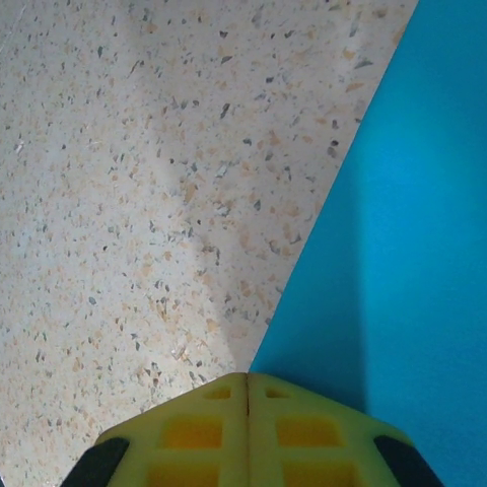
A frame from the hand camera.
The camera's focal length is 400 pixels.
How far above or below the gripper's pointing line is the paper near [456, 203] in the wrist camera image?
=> Up 1.9 inches
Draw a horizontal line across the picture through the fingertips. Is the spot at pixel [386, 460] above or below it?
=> Below
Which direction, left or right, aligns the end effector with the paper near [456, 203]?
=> Right
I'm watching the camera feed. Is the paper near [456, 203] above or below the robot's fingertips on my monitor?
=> Above
